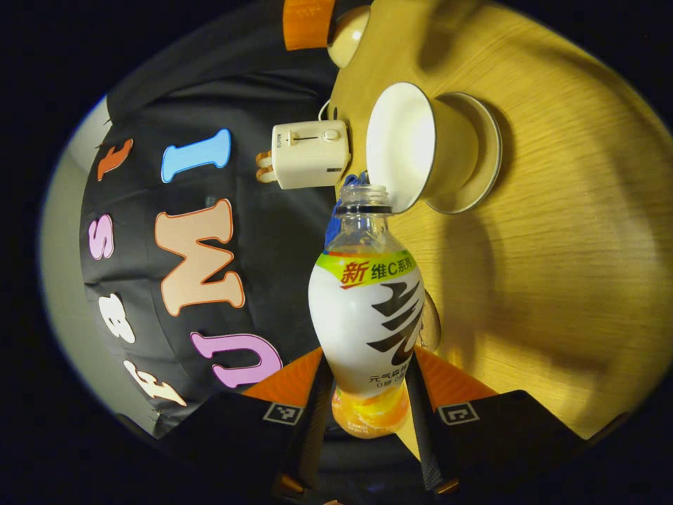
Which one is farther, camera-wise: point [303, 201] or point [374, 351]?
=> Point [303, 201]
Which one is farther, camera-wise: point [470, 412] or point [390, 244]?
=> Point [390, 244]
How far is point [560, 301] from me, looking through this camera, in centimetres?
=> Around 6.8 cm
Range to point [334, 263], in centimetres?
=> Around 9.6 cm
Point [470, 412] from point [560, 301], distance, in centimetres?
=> Around 7.9 cm
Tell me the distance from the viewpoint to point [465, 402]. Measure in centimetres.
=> Around 5.8 cm
